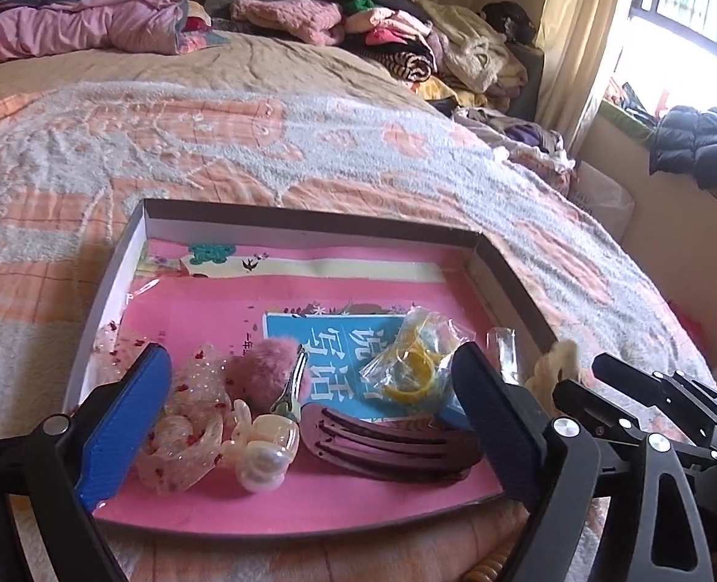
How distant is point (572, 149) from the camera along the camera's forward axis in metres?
1.468

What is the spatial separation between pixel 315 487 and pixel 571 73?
187.7cm

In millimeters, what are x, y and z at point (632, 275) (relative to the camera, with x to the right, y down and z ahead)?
(417, -8, 462)

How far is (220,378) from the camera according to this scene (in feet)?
0.556

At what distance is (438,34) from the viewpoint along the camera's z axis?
4.536ft

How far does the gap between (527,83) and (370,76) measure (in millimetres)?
1029

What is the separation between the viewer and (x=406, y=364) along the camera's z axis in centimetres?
23.0

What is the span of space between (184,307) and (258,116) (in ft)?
1.300

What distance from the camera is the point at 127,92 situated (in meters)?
0.453

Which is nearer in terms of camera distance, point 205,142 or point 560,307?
point 560,307

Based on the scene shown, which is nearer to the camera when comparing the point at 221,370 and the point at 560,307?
the point at 221,370

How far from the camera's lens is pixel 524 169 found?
67.2cm

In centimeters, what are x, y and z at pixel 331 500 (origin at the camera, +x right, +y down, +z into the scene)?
(-1.0, 10.5, 16.9)

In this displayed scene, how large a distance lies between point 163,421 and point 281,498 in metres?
0.068

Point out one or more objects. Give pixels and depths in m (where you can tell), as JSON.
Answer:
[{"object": "pearl clip", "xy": [263, 446], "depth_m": 0.141}, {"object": "shallow box", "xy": [310, 217], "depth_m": 0.291}, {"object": "sheer bow", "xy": [181, 428], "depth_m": 0.136}, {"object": "window", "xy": [714, 0]}, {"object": "pink pompom clip", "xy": [263, 370], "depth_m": 0.178}]

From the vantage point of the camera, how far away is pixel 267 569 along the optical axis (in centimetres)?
13.4

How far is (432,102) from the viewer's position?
1.441m

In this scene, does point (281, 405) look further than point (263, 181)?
No
